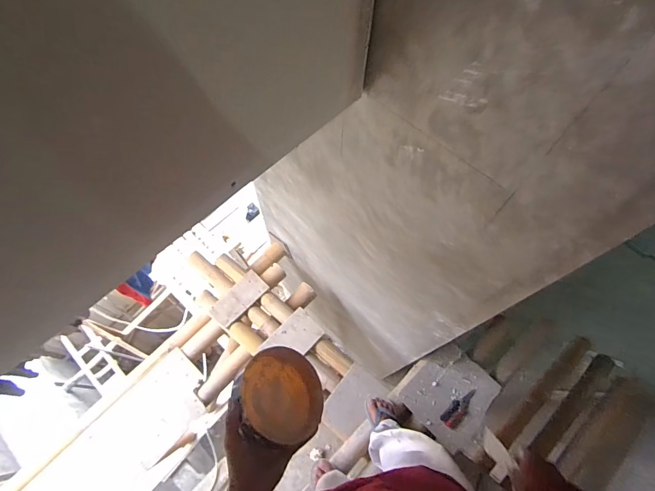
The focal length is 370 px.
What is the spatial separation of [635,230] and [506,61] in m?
0.256

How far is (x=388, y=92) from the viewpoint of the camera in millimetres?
595

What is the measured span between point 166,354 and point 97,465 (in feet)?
1.630

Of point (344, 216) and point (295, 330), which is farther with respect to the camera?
point (295, 330)

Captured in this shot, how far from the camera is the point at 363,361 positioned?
7.893 feet

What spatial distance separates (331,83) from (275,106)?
101 millimetres

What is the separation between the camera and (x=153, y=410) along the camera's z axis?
1.565m

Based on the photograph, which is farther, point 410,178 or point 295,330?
point 295,330

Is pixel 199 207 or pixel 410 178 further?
pixel 410 178

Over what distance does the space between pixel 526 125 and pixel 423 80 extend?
15.5cm

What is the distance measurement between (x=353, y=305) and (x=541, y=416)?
1.120 meters

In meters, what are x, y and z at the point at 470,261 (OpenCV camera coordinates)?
(0.294, 0.033, 0.753)

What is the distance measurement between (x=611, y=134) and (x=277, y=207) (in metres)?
1.261

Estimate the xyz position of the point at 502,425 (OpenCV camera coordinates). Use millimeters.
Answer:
(871, 898, 1836)

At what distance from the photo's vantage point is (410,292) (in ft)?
3.697

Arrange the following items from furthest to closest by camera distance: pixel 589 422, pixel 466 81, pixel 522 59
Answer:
pixel 589 422
pixel 466 81
pixel 522 59

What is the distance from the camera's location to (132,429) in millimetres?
1530

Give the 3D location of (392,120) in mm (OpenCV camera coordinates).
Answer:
(113, -216, 636)

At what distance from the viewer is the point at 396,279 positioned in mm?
1134

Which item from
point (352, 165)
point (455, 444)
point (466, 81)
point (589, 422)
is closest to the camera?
point (466, 81)

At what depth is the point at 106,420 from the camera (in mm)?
1521

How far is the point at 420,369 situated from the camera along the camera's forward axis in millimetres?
1513

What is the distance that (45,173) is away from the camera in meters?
0.319
